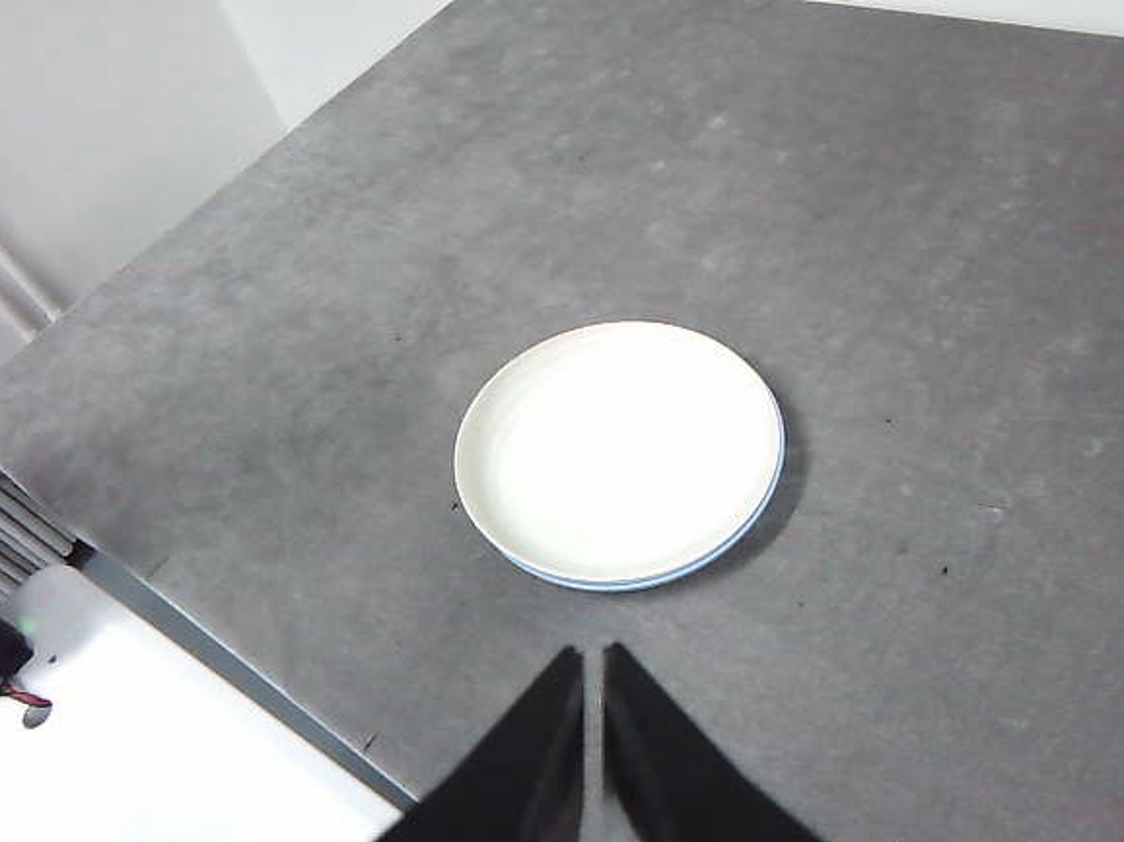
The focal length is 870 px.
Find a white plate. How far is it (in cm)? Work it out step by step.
Position in the image: (619, 456)
Edges: (456, 456), (782, 456)
Span in the image = 782 - 456 = 326 px
Actual span: about 20.4 cm
Distance = focal length * actual span / span in the image = 870 * 20.4 / 326 = 54.4 cm
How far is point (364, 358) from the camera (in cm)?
67.5
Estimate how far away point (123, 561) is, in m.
0.605
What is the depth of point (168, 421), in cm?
68.1
